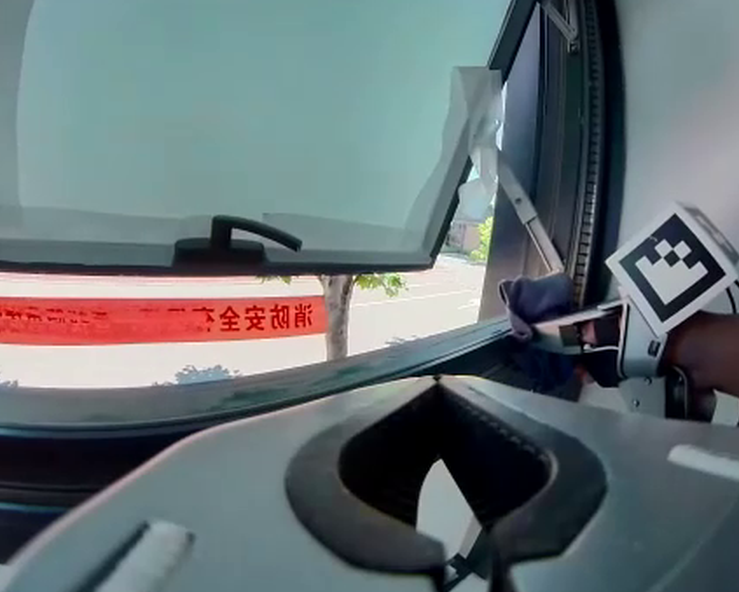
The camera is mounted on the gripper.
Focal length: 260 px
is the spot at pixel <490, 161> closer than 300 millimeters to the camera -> no
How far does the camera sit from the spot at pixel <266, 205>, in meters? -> 0.371 meters
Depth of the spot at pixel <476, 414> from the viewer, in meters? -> 0.081 meters
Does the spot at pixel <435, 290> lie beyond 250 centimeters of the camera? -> yes
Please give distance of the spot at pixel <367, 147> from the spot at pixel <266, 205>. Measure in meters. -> 0.177 meters
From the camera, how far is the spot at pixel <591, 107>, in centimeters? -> 22.7 centimeters
